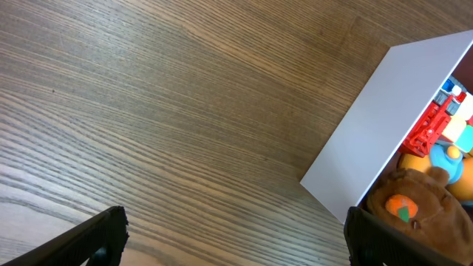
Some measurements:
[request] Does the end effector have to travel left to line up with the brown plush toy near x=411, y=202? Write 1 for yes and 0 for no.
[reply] 0
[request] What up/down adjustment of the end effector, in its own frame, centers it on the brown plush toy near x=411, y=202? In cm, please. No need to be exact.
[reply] down: 8cm
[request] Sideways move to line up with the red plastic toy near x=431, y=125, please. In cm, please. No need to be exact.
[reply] right: 18cm
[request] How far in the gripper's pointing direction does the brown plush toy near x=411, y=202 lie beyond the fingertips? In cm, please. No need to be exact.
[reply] 9cm
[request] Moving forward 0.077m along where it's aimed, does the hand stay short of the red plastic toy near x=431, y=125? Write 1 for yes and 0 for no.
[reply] 1
